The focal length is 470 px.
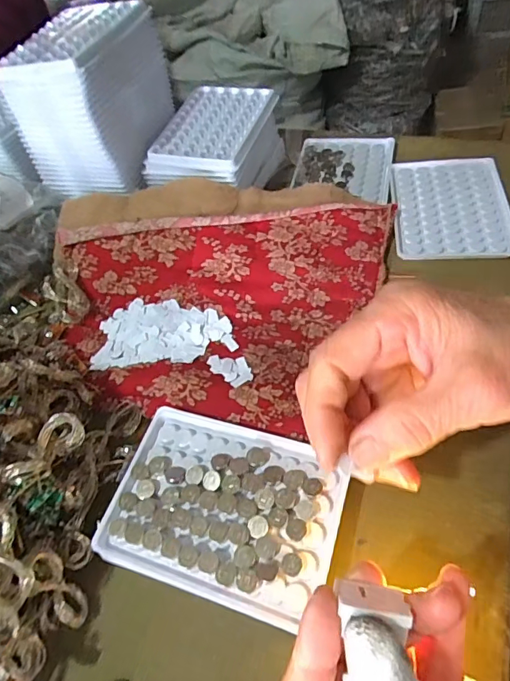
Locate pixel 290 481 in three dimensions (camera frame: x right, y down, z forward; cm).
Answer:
(2.0, 8.0, 27.2)

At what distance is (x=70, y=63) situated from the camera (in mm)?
338

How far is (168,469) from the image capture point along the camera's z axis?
287 mm

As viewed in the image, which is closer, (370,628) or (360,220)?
(370,628)

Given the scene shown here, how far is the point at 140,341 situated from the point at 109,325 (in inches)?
1.50

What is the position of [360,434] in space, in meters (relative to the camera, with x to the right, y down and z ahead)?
(0.043, 0.038, 0.194)

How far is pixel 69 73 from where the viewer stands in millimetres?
344

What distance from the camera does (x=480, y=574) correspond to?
25.6cm

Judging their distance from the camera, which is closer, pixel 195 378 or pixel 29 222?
pixel 195 378

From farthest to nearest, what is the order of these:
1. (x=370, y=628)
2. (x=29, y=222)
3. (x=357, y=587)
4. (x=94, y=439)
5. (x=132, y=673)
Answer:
(x=29, y=222) > (x=94, y=439) > (x=132, y=673) > (x=357, y=587) > (x=370, y=628)

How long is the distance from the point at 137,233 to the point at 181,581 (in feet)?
0.877

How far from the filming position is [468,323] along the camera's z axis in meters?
0.189

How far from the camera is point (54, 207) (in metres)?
0.435

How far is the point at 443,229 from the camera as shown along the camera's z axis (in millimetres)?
410

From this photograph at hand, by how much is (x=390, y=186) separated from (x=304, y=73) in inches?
44.59

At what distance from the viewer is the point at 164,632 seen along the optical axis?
0.841ft

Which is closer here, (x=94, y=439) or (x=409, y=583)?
(x=409, y=583)

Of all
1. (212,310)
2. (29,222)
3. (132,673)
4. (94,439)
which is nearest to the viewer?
(132,673)

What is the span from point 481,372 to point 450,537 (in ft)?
0.437

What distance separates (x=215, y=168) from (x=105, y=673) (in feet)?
1.199

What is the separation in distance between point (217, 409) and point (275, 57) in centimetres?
135.3

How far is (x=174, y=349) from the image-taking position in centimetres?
35.9

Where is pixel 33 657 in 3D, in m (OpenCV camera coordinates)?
(-0.113, 0.161, 0.238)
